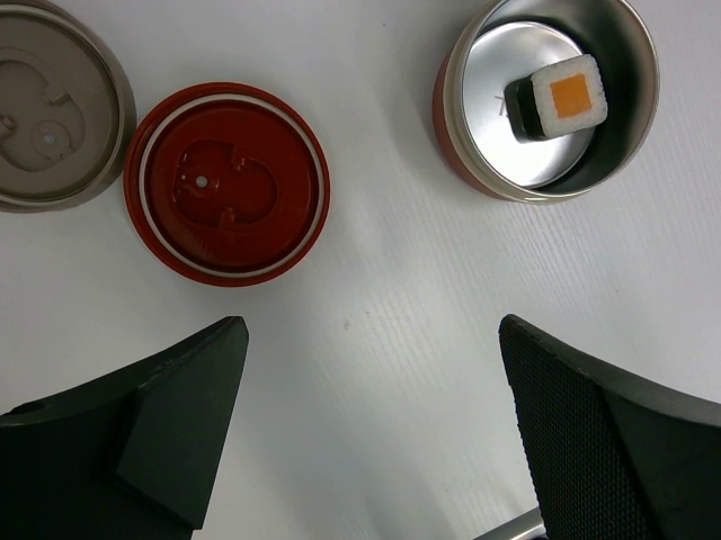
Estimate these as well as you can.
From the round steel tin at (473,169), the spot where the red lid at (225,183) is lies, in the camera's frame, 14.6 centimetres left, 0.5 centimetres down and 1.6 centimetres forward.
Horizontal move in the image needed to bring the beige-grey lid at (45,107) to the red lid at (225,183): right.
